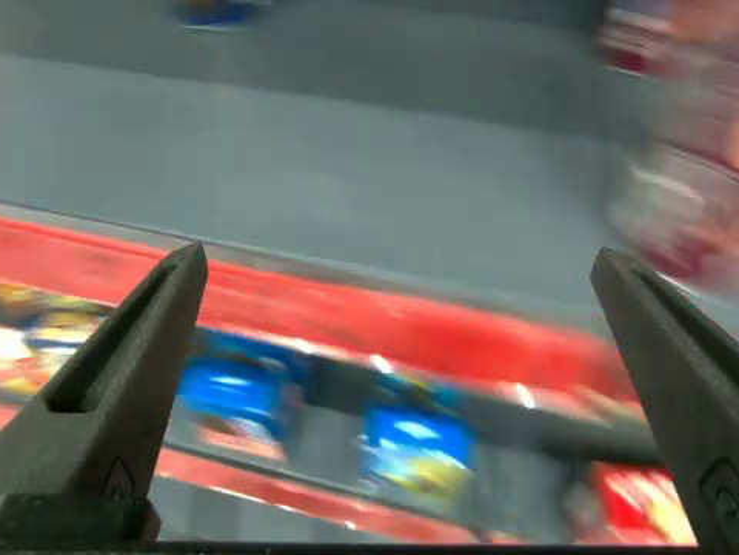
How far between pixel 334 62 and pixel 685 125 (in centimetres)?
25.8

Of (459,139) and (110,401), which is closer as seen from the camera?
(110,401)

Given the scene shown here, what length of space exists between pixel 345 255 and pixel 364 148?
0.093 m

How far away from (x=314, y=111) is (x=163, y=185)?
117mm

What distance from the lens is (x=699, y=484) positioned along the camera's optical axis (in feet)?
0.281

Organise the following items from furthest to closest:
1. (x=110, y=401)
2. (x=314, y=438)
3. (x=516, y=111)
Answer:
(x=314, y=438), (x=516, y=111), (x=110, y=401)

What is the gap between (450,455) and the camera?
456 millimetres

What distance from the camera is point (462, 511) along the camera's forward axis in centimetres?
53.0

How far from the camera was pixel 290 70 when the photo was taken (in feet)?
1.262

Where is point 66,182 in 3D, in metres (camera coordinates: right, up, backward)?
(-0.182, 0.057, -0.305)

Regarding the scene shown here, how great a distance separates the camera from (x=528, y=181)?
0.331m

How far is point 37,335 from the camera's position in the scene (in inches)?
20.91

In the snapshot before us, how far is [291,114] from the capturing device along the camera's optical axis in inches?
13.98

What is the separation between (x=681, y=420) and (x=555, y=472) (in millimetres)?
519

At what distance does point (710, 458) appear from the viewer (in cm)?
8.3

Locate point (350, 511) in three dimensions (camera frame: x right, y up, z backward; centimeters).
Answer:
(-2.1, -25.1, -54.6)

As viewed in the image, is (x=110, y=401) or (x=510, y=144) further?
(x=510, y=144)

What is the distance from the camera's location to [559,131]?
14.22 inches

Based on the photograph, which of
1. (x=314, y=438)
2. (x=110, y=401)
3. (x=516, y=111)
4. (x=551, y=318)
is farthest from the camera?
(x=314, y=438)

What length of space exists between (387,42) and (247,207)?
0.208 m

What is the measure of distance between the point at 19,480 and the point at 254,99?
335mm

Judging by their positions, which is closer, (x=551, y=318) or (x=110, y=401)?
(x=110, y=401)

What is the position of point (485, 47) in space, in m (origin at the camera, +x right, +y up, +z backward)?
(0.096, 0.191, -0.421)
